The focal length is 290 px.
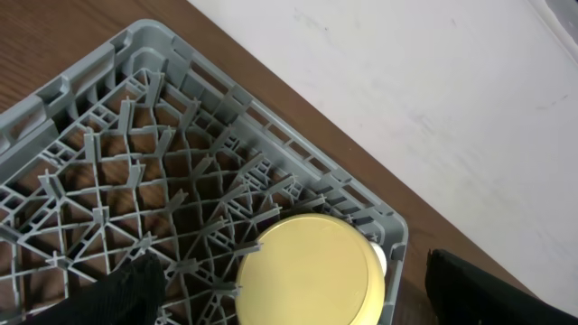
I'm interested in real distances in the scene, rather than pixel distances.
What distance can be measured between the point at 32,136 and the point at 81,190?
7.3 cm

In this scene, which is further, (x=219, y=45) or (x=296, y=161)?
(x=219, y=45)

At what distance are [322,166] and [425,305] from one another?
365mm

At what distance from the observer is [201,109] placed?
0.450 metres

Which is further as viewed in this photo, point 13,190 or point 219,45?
point 219,45

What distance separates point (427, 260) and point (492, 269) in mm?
258

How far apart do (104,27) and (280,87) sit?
0.298m

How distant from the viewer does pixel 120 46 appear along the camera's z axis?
35.3 cm

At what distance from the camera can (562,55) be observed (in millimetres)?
381

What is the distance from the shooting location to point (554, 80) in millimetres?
404

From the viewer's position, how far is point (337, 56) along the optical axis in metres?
0.499

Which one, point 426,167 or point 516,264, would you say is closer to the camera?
point 426,167

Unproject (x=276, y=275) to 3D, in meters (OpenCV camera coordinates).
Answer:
(-0.018, 0.135, 0.351)

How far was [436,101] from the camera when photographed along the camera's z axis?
49.0 cm

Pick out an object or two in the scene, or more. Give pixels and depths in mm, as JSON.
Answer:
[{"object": "rack", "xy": [135, 208], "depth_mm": 363}, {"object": "yellow plate", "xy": [307, 270], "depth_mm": 345}]

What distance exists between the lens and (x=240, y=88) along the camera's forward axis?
400mm

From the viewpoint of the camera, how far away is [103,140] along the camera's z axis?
1.221 feet

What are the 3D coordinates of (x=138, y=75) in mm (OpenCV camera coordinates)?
(-217, -124, 413)
